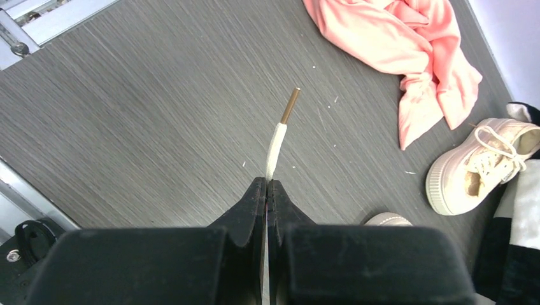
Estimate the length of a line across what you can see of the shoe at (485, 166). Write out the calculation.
True size ≈ 8.8 cm
Edges: (465, 140), (498, 183)
Apparent size = √((498 - 465)² + (183 - 140)²) = 54 px
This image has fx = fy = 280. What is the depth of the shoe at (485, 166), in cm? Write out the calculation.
Depth = focal length · true size / apparent size = 280 · 8.8 / 54 = 45.6 cm
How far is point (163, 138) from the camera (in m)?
0.30
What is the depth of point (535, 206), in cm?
44.7
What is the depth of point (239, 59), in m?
0.34
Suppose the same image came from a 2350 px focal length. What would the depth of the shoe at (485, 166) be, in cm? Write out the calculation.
Depth = focal length · true size / apparent size = 2350 · 8.8 / 54 = 383.0 cm
